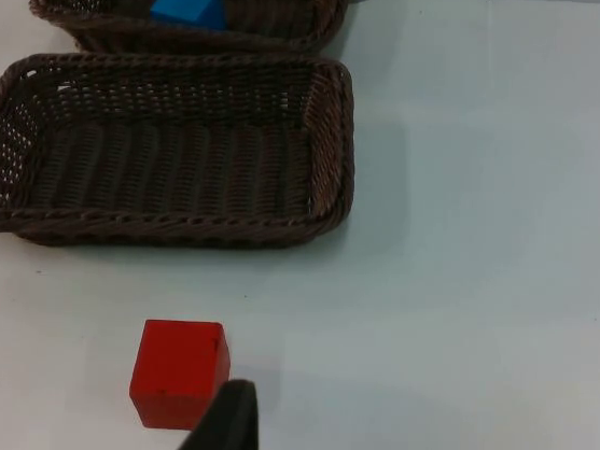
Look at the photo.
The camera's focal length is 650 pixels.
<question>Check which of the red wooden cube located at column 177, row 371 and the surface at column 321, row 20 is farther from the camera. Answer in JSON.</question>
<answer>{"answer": "surface at column 321, row 20"}</answer>
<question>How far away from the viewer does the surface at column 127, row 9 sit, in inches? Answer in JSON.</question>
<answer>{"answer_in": 27.6}</answer>
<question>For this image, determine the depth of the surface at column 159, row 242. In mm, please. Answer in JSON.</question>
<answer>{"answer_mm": 492}</answer>
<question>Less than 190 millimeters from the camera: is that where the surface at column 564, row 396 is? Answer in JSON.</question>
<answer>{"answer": false}</answer>
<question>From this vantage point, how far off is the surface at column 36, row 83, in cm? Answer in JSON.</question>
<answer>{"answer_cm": 56.1}</answer>
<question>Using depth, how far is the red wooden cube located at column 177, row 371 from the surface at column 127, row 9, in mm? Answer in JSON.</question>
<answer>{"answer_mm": 465}</answer>
